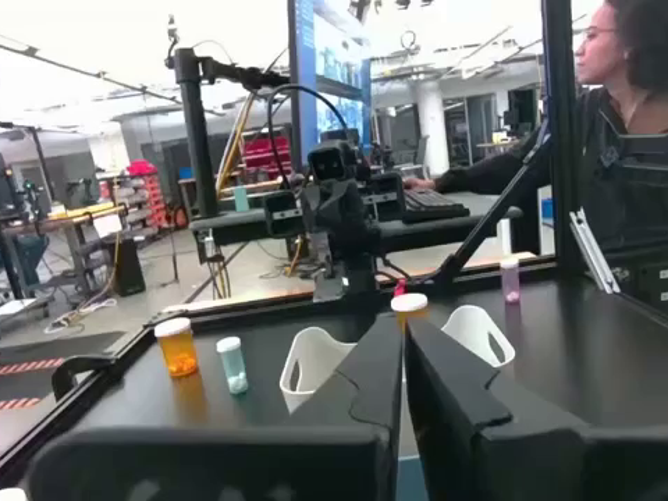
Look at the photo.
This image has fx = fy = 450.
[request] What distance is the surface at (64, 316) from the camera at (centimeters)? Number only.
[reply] 297.7
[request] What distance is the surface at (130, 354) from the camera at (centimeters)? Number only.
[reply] 59.8
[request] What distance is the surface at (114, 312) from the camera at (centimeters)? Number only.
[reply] 290.4
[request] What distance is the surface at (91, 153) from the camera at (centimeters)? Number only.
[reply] 411.3
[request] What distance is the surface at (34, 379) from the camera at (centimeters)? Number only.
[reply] 225.9
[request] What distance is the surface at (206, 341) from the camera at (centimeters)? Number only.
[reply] 61.5
